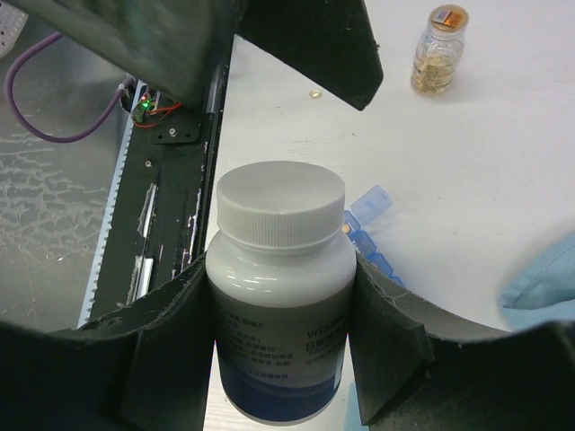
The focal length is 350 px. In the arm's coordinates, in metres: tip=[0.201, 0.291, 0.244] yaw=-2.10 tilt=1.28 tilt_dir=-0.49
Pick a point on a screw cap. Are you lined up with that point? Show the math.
Screw cap: pixel (280, 205)
Where the gripper would land, going straight down: (283, 256)
Error right in the picture ~ 0.008 m
Error up in the picture ~ -0.004 m
Picture right, in the arm's axes = (cos(yaw), sin(yaw)) = (cos(-2.10), sin(-2.10)) = (-0.505, -0.863)
Picture up, in the arm's axes = (-sin(yaw), cos(yaw)) = (0.863, -0.505)
Move = error right * picture right + error up * picture up = 0.008 * (-0.505, -0.863) + (-0.004) * (0.863, -0.505) = (-0.007, -0.005) m
Target = tip + move = (0.201, 0.291) + (-0.007, -0.005) = (0.194, 0.286) m
Distance to move = sqrt((-0.007)**2 + (-0.005)**2) = 0.009 m
Lined up (within 0.02 m)? 0.009 < 0.02, so yes
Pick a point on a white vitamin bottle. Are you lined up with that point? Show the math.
White vitamin bottle: pixel (280, 350)
Where the gripper would land, going straight down: (283, 256)
Error right in the picture ~ 0.004 m
Error up in the picture ~ -0.038 m
Picture right, in the arm's axes = (cos(yaw), sin(yaw)) = (cos(-2.10), sin(-2.10)) = (-0.505, -0.863)
Picture up, in the arm's axes = (-sin(yaw), cos(yaw)) = (0.863, -0.505)
Move = error right * picture right + error up * picture up = 0.004 * (-0.505, -0.863) + (-0.038) * (0.863, -0.505) = (-0.035, 0.016) m
Target = tip + move = (0.201, 0.291) + (-0.035, 0.016) = (0.166, 0.307) m
Distance to move = sqrt((-0.035)**2 + 0.016**2) = 0.038 m
Lined up (within 0.02 m)? 0.038 >= 0.02, so no
